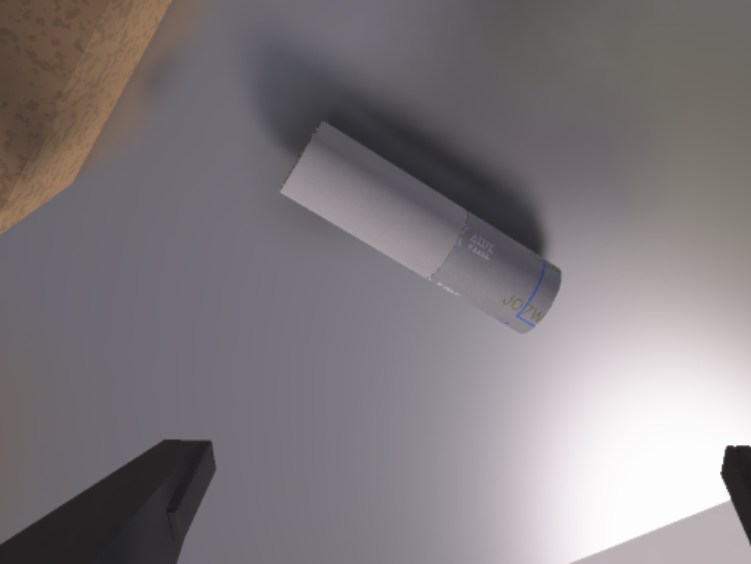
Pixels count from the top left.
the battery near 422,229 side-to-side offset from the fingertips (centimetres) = left by 1.0
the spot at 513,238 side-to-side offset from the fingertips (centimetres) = right by 1.0
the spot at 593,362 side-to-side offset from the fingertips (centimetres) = right by 3.3
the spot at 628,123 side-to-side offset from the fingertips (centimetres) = right by 3.6
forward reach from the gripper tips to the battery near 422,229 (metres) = 0.039
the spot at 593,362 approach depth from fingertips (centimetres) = 5.7
